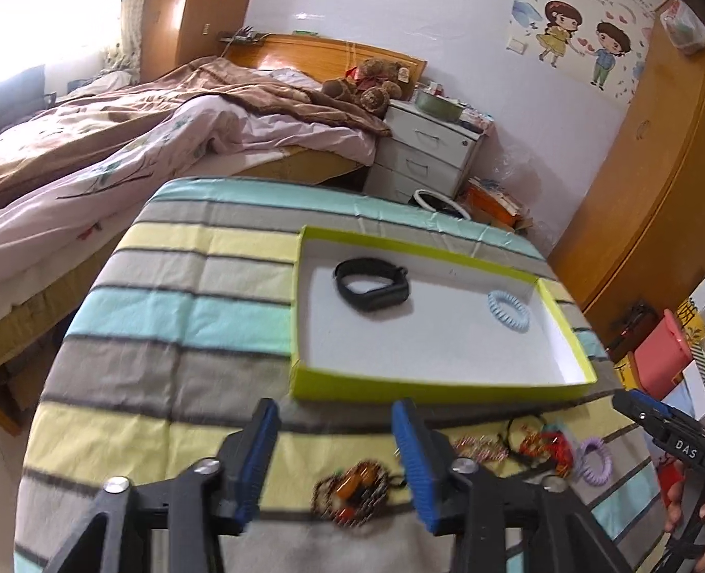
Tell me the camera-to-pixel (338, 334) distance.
Roughly 226 mm.

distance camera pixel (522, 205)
Its depth is about 1495 mm.

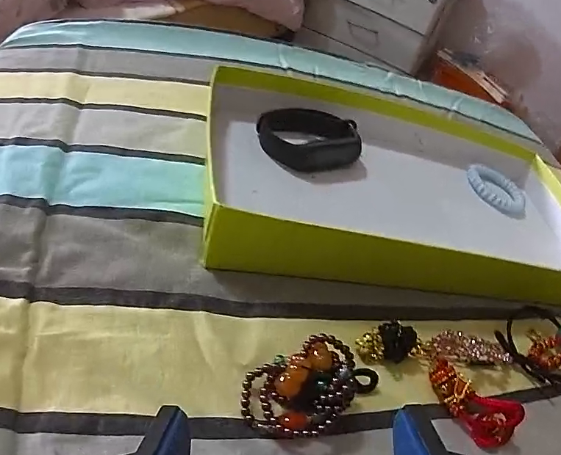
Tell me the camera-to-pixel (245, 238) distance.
Roughly 181 mm.

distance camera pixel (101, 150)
Its depth is about 232 mm.

